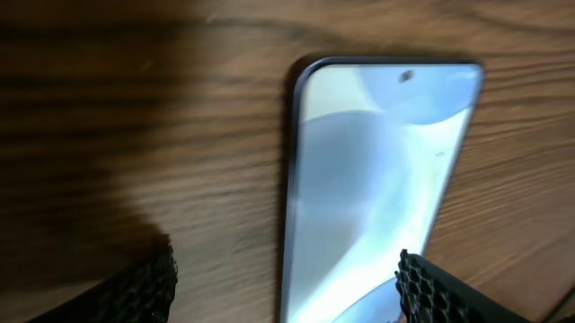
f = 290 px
Question: What's the approach-axis offset to the phone at column 382, row 111 from the fingertips, in cm? Digits only.
Answer: 2.4

Question: up/down in my cam frame to face the phone at column 382, row 111
Answer: up

